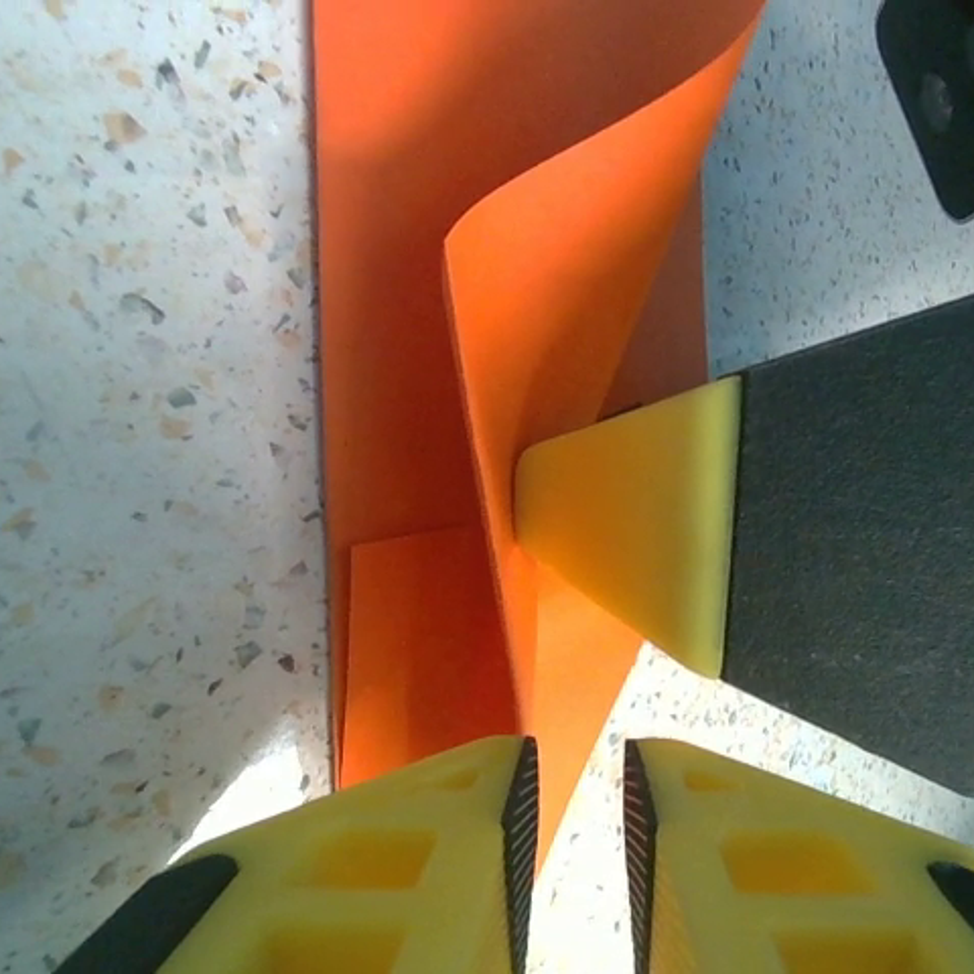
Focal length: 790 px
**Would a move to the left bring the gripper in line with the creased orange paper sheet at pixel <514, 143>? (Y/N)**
Y

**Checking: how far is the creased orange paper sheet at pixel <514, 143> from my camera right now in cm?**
12.9

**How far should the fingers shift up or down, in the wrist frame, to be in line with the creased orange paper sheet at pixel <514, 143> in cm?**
up by 6.4

